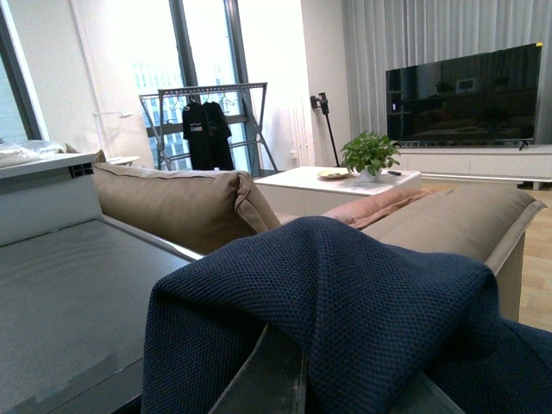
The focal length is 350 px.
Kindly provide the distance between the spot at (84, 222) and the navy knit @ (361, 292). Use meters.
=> I get 0.678 m.
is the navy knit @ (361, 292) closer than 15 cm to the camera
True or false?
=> true
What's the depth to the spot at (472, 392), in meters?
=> About 0.084 m from the camera.
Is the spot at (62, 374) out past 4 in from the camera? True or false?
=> true
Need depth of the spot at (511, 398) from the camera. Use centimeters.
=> Somewhere near 8.6 cm.
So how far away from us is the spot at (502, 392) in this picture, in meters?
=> 0.086 m from the camera.
